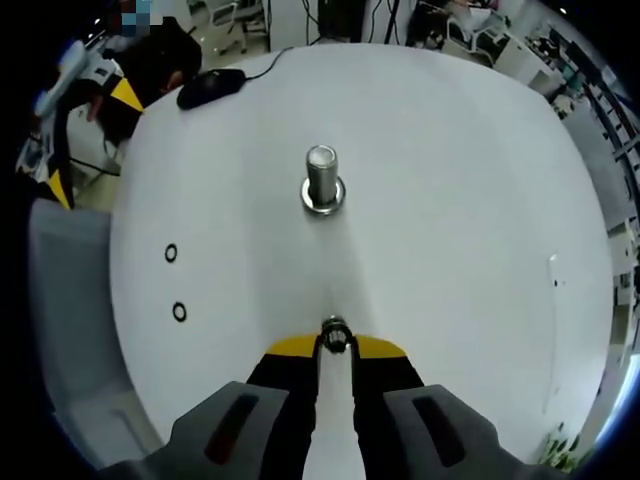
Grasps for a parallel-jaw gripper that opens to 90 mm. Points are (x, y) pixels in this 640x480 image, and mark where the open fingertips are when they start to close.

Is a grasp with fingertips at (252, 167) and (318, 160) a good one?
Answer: No

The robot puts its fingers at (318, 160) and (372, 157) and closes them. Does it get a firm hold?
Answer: No

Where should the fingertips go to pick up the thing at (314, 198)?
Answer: [[293, 184], [351, 179]]

